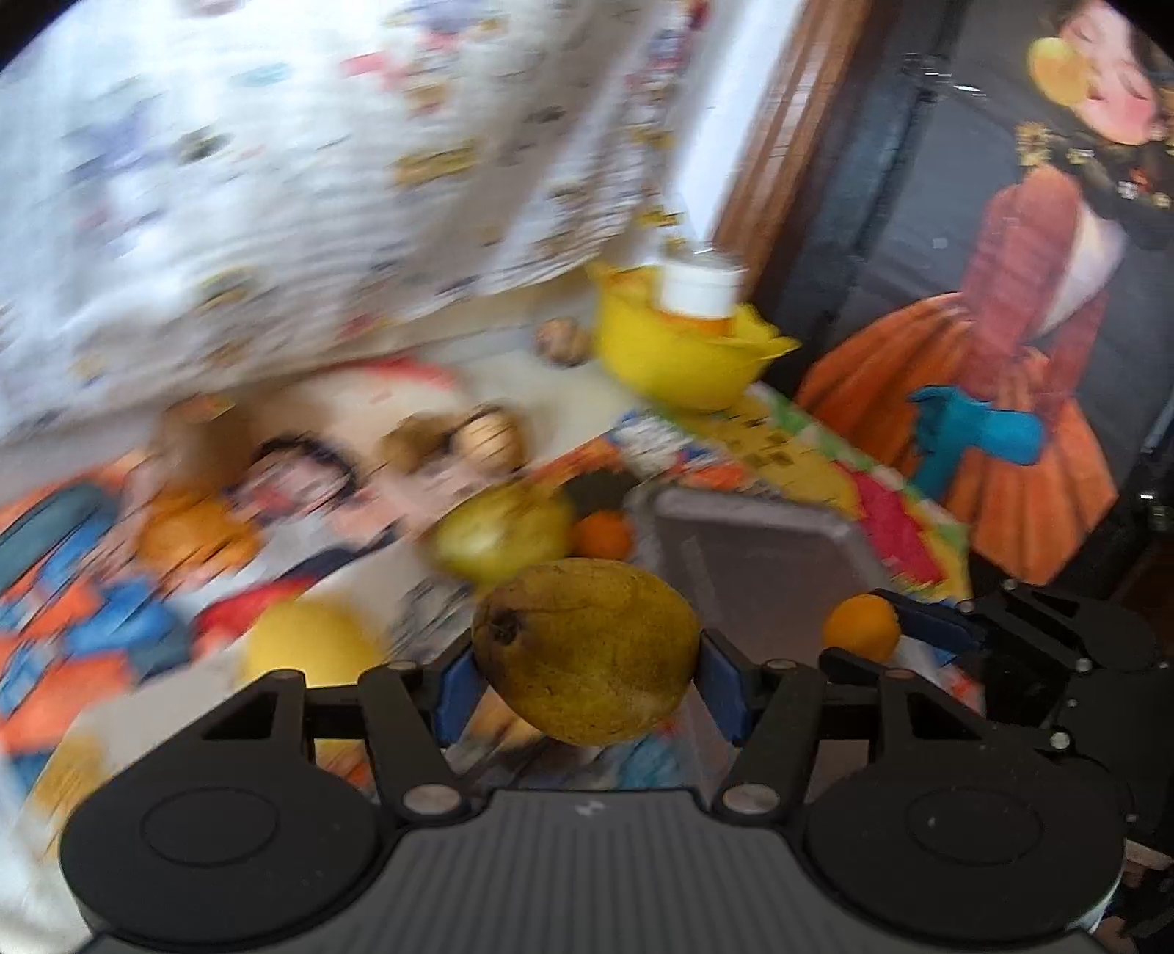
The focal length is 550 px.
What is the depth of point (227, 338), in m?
0.219
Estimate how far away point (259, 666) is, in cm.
15.6
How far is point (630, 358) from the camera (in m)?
0.503
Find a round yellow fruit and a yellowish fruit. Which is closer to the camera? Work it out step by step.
Round yellow fruit: pixel (307, 634), depth: about 16.4 cm
Yellowish fruit: pixel (588, 647), depth: about 12.1 cm
Depths: 12.1 < 16.4
Answer: yellowish fruit
